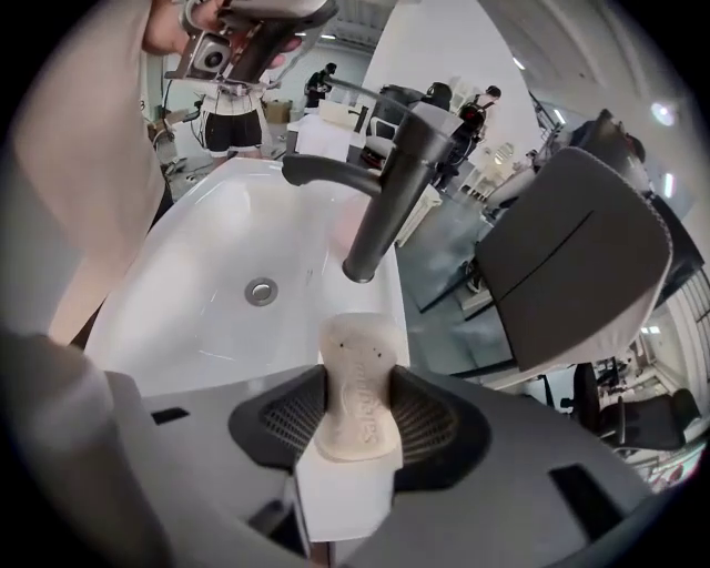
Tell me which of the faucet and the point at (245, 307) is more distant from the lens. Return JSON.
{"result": "point at (245, 307)"}
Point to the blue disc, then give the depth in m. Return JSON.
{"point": null, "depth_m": null}
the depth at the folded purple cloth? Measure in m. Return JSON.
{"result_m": null}
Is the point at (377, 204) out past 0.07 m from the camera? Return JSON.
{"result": true}
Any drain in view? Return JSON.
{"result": true}
